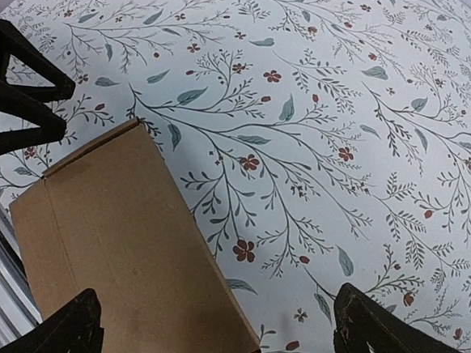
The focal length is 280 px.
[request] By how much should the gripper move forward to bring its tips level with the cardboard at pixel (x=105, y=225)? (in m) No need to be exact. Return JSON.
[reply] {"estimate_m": 0.08}
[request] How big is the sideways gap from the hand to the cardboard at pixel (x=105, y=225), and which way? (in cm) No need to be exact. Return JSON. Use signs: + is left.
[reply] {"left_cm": 7}
